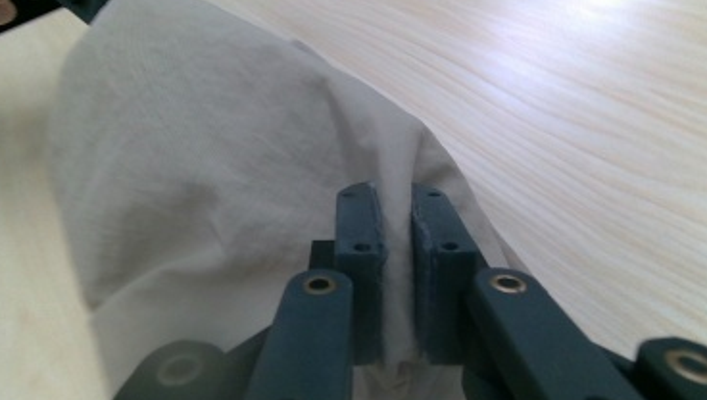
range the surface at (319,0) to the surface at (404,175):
32 centimetres
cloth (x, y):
(233,195)
